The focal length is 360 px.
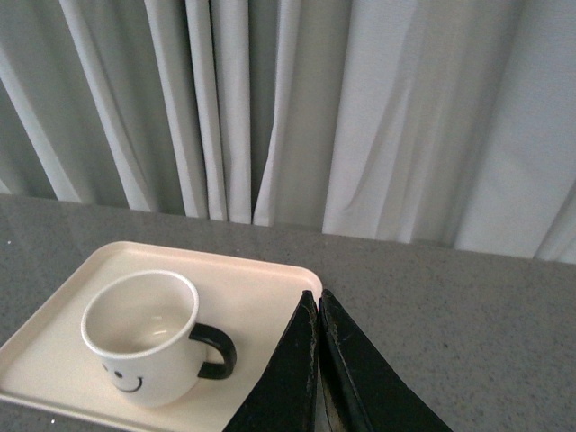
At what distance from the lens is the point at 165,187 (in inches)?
22.70

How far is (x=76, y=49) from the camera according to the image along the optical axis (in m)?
0.457

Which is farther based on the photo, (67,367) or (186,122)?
(186,122)

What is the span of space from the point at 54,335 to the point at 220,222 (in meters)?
0.259

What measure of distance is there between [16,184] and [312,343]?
0.738 meters

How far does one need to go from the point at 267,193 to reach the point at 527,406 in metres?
0.370

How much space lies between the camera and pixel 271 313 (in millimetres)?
407

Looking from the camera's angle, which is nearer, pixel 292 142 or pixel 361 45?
pixel 361 45

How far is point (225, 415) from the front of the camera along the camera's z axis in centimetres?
31.0

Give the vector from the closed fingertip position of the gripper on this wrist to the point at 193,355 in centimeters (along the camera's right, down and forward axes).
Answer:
(-8.8, 9.2, 20.2)

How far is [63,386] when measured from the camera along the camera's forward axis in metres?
0.331

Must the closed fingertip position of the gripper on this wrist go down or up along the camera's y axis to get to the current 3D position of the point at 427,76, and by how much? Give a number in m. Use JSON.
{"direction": "up", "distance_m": 0.170}

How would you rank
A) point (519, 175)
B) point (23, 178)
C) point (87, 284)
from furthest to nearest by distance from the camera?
1. point (23, 178)
2. point (87, 284)
3. point (519, 175)

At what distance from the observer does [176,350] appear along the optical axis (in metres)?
0.278

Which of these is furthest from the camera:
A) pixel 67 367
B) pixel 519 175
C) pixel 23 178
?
pixel 23 178

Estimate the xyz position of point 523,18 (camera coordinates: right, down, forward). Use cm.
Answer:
(22.7, -19.5, 34.3)

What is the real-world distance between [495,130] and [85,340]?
44.7 centimetres

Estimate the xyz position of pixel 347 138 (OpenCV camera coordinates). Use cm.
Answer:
(6.9, -9.5, 41.3)

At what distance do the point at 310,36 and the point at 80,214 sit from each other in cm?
45.2

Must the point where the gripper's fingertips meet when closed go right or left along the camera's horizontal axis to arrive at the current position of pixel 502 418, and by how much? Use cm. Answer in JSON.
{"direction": "right", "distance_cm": 17.9}

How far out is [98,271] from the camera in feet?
1.517

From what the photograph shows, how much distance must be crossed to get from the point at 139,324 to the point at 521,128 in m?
0.445

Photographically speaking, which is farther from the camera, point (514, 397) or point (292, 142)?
point (292, 142)

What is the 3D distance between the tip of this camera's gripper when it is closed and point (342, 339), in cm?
2.4

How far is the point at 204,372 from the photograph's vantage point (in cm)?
32.2

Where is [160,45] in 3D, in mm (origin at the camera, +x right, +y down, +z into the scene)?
(-145, -199, 404)

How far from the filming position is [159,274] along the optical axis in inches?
12.90
